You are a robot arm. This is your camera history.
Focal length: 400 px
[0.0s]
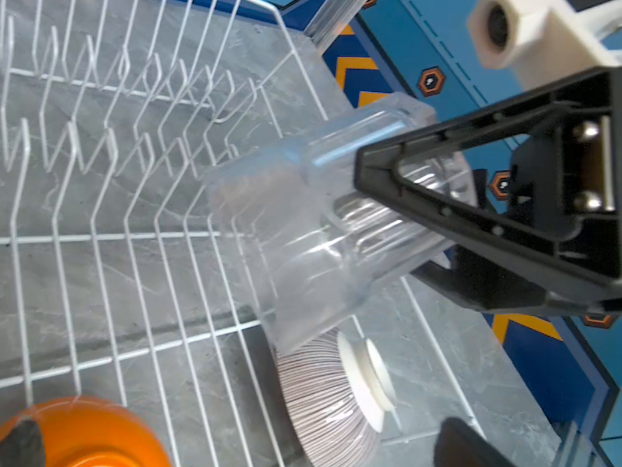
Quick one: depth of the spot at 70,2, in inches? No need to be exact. Roughly 15 inches.
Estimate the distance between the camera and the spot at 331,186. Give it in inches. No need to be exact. Roughly 6 inches.
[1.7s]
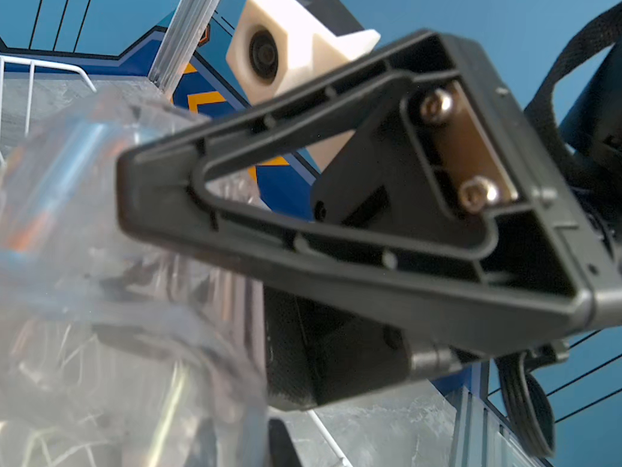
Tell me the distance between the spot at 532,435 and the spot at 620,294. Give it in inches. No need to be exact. Roughly 3 inches.
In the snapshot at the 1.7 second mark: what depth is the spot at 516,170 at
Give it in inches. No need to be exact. Roughly 3 inches.
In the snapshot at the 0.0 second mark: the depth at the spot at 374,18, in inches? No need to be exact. Roughly 29 inches.
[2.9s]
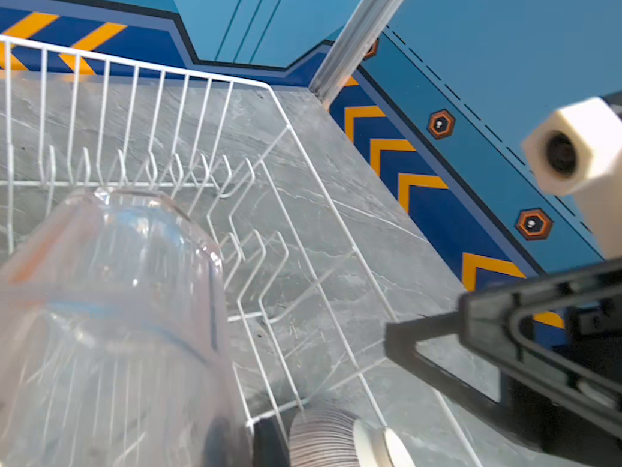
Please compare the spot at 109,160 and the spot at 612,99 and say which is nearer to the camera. The spot at 612,99.
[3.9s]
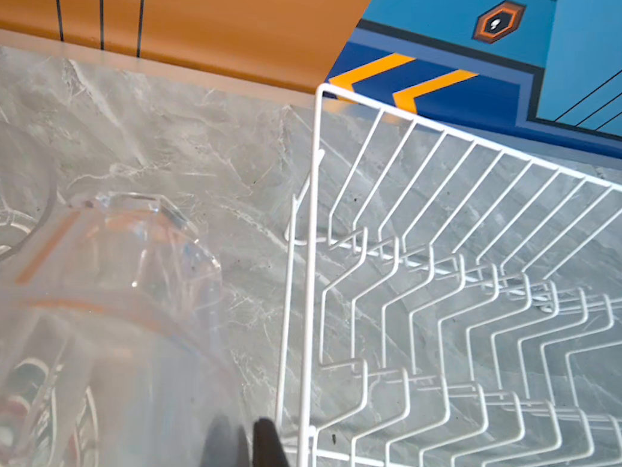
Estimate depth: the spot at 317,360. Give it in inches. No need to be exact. Roughly 13 inches.
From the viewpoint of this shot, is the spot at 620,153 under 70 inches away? Yes.
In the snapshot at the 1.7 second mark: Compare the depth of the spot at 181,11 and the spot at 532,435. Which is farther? The spot at 181,11.
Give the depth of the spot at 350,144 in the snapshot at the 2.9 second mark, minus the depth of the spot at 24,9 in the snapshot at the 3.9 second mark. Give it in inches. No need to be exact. 16 inches.
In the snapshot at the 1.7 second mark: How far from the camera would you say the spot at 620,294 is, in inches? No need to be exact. Roughly 4 inches.
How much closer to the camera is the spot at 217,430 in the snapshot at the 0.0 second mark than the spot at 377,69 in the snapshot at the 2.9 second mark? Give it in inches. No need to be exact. 18 inches.
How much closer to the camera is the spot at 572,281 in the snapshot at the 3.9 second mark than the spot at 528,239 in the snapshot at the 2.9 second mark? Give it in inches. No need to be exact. 7 inches.
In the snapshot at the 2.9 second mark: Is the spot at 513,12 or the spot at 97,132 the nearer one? The spot at 97,132.
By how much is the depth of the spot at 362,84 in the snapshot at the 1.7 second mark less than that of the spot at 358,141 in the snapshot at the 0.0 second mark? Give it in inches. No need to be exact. 3 inches.
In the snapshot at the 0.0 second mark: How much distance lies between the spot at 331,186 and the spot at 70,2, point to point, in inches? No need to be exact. Roughly 16 inches.
